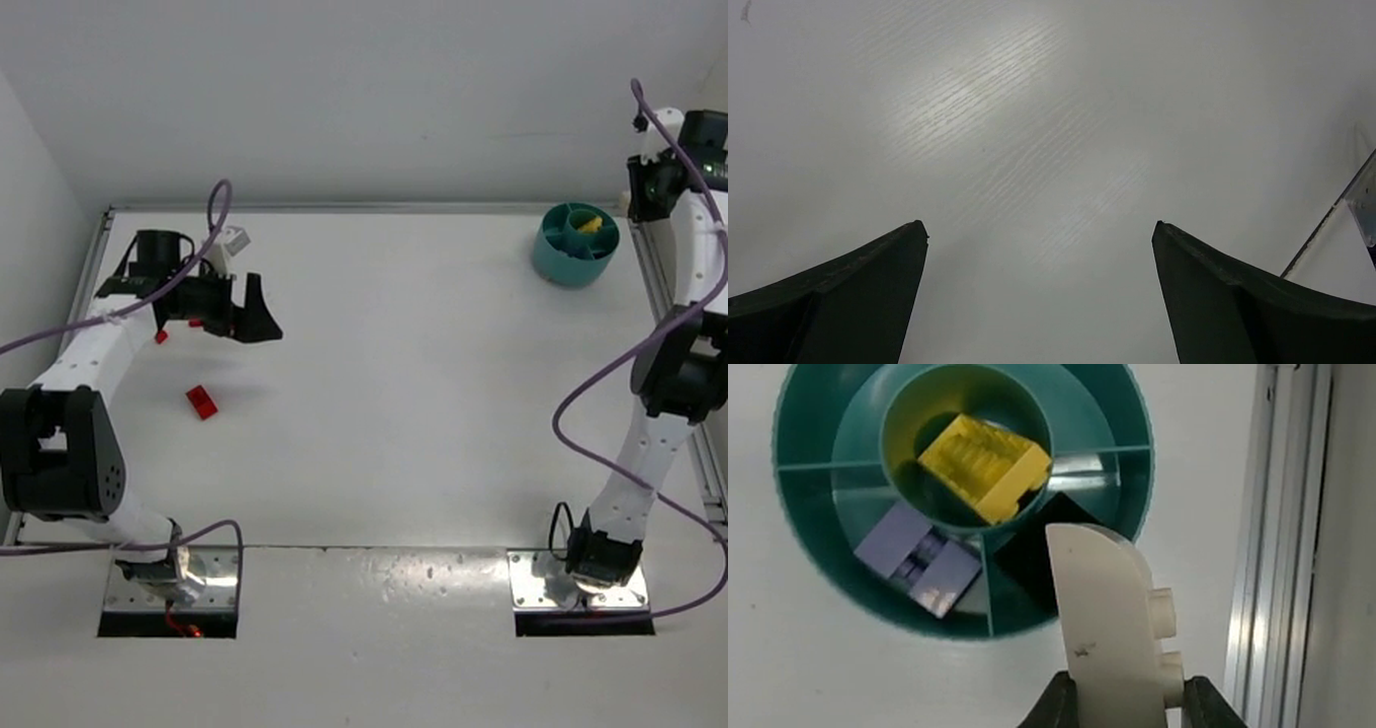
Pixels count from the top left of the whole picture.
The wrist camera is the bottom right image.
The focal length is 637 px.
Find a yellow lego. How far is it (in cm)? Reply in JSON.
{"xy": [985, 466], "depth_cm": 24.2}
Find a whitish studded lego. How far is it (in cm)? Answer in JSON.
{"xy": [1113, 635], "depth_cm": 13.3}
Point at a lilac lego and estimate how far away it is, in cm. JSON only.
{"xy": [917, 557], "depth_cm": 28.7}
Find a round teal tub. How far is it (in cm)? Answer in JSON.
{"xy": [811, 409], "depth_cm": 26.5}
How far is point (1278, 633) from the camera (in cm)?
41.0
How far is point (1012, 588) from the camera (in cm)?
29.1
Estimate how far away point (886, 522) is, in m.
0.28
